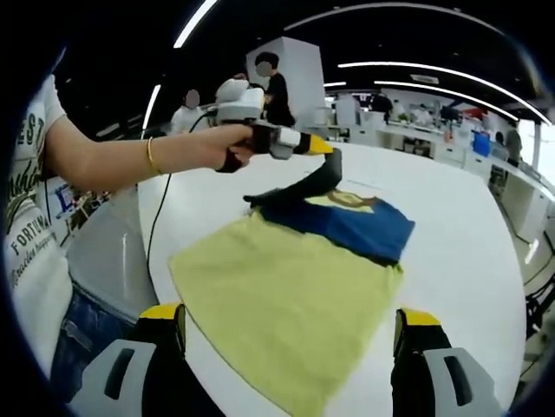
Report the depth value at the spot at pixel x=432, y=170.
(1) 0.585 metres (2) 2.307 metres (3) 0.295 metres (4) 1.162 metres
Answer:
1
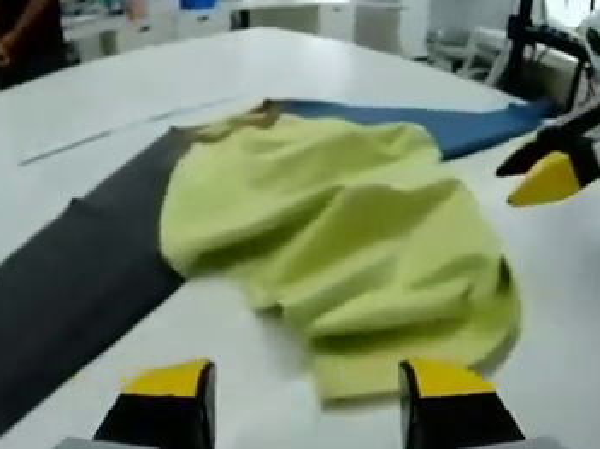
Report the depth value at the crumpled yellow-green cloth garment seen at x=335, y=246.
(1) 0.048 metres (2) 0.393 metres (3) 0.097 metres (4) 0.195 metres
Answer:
4
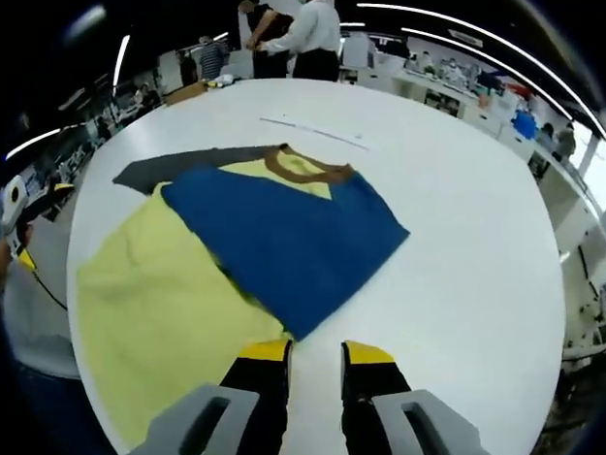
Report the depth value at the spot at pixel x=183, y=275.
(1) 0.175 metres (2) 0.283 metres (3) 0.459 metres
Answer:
1
